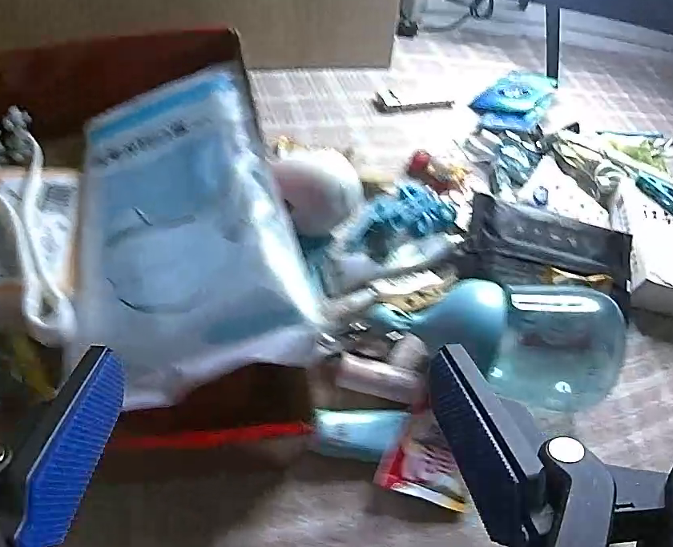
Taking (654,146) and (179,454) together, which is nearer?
(179,454)

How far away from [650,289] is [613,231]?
0.058m

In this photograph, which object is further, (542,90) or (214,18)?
(542,90)

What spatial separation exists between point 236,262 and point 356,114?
265 mm

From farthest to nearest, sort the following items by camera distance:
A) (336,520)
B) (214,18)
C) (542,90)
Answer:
(542,90) → (214,18) → (336,520)

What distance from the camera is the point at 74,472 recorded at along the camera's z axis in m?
0.077

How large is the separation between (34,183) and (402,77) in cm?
37.5

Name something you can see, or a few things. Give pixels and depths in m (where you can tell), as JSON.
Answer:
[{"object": "pale blue-and-white plastic package", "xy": [189, 237], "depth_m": 0.237}, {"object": "red cardboard box", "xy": [205, 433]}, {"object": "white cord", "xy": [29, 205]}, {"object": "red-and-white sachet", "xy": [421, 469], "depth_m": 0.263}, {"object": "black packet", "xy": [550, 245], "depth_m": 0.342}, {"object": "clear blue bottle", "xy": [566, 341]}]

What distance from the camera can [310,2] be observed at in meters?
0.415

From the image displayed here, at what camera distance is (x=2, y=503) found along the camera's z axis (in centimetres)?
5.9

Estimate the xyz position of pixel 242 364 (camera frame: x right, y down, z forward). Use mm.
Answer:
(-38, 38, 199)

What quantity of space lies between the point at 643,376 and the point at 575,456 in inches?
12.91

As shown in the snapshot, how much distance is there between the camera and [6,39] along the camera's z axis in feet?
1.139

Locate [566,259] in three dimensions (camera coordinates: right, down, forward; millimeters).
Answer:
(171, -7, 338)

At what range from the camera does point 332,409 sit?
281mm

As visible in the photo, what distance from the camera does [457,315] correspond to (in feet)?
0.890

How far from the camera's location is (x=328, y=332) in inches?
12.03

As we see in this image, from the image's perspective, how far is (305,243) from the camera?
1.085ft
